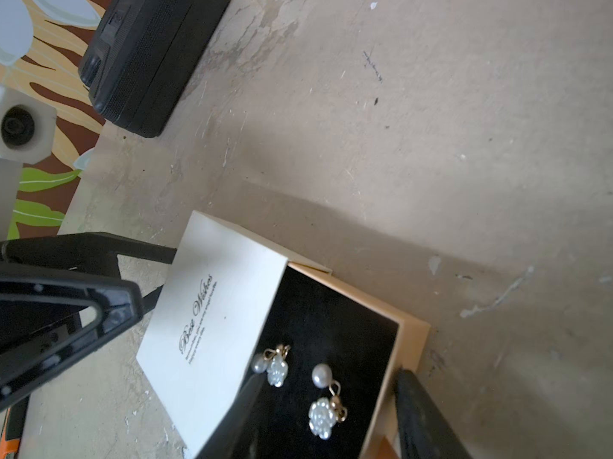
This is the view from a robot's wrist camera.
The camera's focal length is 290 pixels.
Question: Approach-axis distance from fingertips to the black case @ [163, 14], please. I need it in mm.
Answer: 287

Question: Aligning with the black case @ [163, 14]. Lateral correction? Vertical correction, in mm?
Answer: left: 171, up: 137

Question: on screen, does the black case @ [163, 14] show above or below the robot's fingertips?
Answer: above

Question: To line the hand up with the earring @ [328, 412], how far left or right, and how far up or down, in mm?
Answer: left: 1, down: 12

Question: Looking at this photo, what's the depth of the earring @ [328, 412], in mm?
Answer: 101

